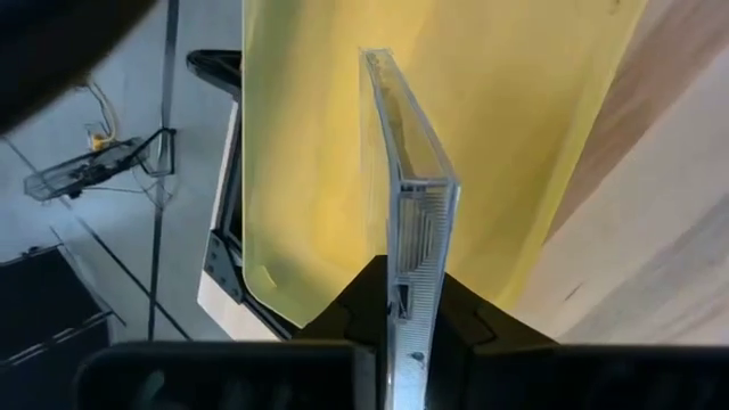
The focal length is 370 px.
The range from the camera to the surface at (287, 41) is 24.8 centimeters.
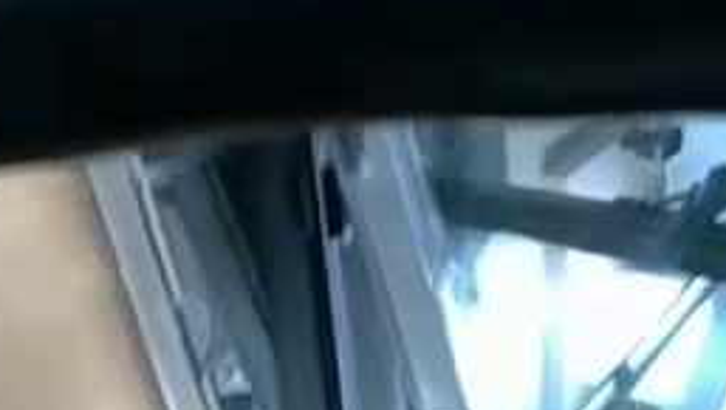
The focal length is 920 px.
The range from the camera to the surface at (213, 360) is 12.0 centimeters.
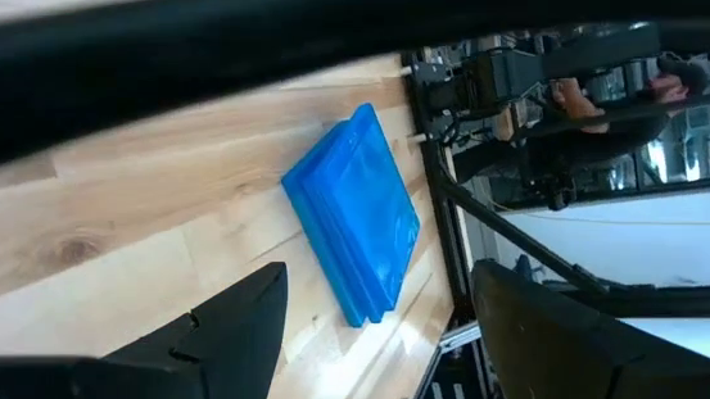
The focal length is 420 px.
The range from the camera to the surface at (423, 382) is 56.3 centimeters.
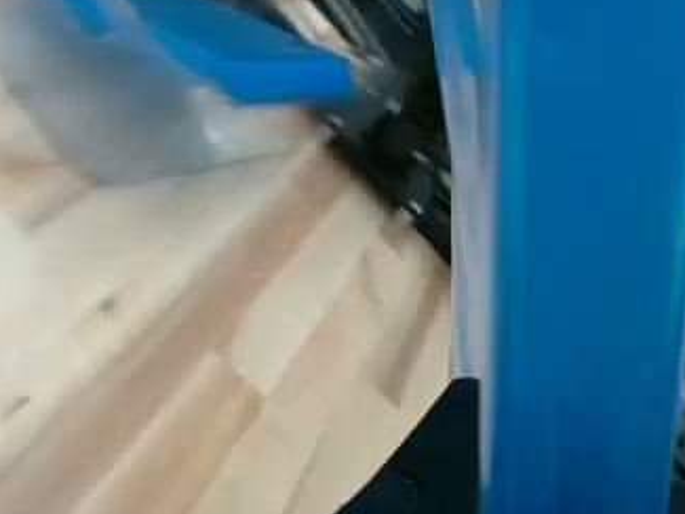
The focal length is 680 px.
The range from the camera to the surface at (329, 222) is 58.2 centimeters.
